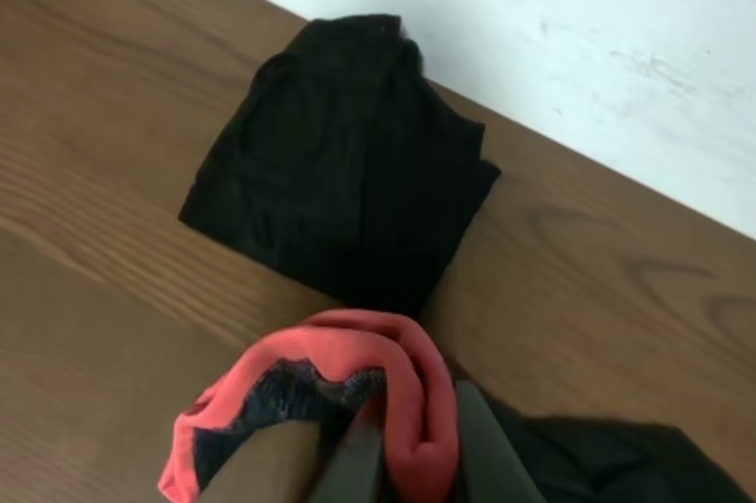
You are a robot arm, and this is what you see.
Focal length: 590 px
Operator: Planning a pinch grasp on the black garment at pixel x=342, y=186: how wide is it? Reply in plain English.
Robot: From the image, the width of the black garment at pixel x=342, y=186 is estimated at 23.2 cm.
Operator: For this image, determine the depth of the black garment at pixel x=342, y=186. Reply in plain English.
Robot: The z-distance from the camera to the black garment at pixel x=342, y=186 is 49.3 cm.
